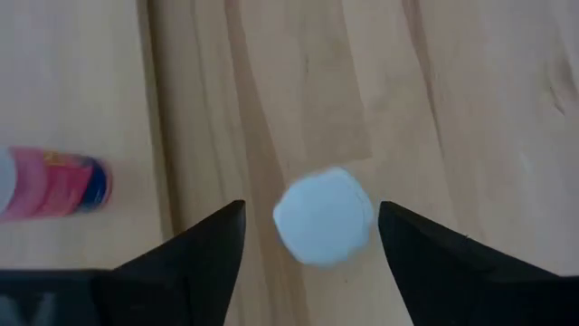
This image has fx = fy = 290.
In this image, the depth of the point at (135, 248) is roughly 18.2cm.
In this image, the depth of the point at (187, 22) is roughly 24.1cm.
Looking through the camera, the point at (441, 59) is about 20.8cm away.
